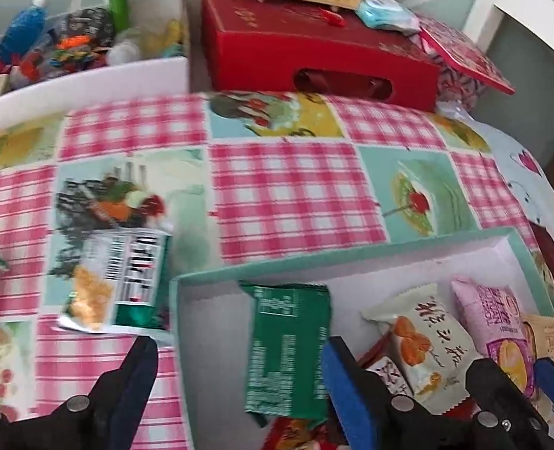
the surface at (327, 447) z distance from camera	11 centimeters.
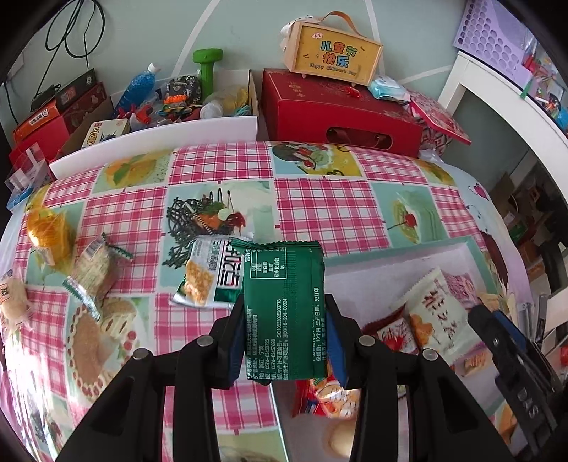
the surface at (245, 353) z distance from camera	9 centimeters.
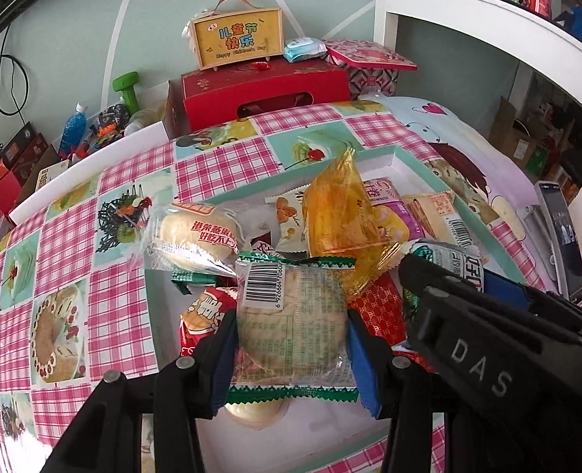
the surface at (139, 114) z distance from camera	42 centimeters.
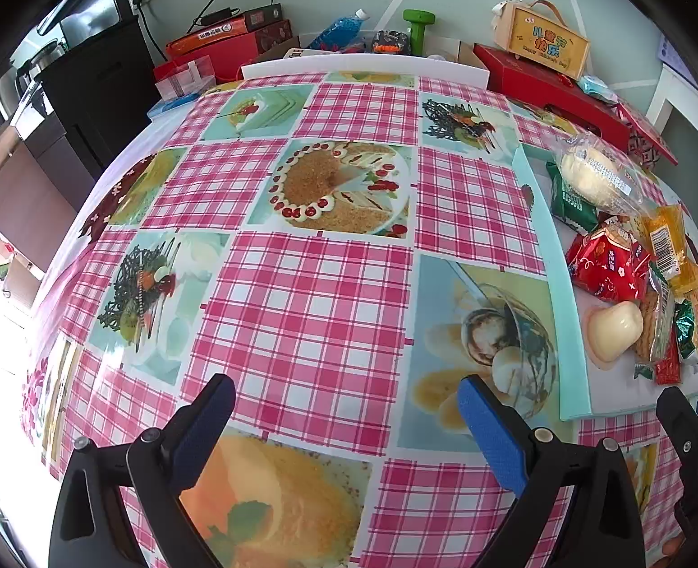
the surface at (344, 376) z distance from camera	14 centimeters.
